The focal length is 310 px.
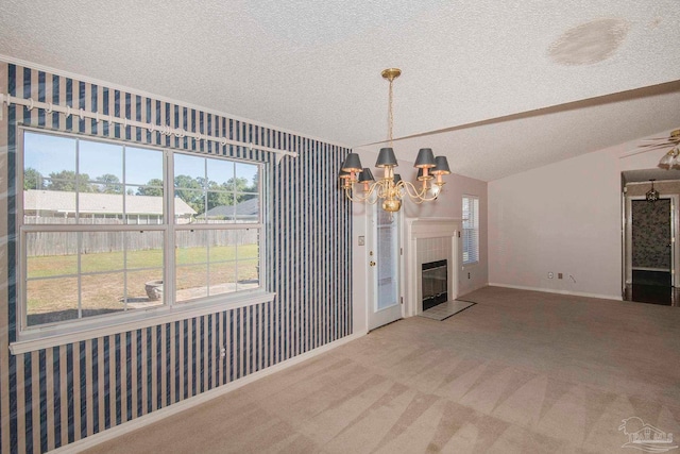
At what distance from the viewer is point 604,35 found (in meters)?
1.80

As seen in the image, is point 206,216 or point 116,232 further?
point 206,216

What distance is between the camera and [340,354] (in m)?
3.53

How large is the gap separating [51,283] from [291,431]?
77.9 inches

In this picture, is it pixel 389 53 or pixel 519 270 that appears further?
pixel 519 270

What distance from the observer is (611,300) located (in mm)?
5852

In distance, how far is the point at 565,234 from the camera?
6402 mm

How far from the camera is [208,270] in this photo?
2.82 meters

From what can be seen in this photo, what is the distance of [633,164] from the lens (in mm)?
5703

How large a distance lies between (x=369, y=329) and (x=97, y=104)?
373 cm

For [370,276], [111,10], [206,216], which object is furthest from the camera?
[370,276]

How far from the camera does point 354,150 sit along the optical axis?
4.10 metres

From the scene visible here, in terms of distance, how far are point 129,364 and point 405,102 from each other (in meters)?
3.02

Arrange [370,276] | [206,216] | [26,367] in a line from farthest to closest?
[370,276], [206,216], [26,367]

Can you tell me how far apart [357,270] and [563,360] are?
2.47 metres

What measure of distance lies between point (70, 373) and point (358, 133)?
10.4 ft

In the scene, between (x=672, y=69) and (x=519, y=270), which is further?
(x=519, y=270)

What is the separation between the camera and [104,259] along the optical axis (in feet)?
7.52

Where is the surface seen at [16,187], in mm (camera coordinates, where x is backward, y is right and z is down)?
(-1904, -2002, -243)

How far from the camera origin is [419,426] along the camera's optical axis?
7.38ft

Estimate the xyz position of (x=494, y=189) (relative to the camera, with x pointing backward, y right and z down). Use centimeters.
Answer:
(-730, 367, -88)

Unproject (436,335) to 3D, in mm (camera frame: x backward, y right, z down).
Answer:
(-4094, 1279, 1441)

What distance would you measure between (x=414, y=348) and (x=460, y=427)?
1.44 meters
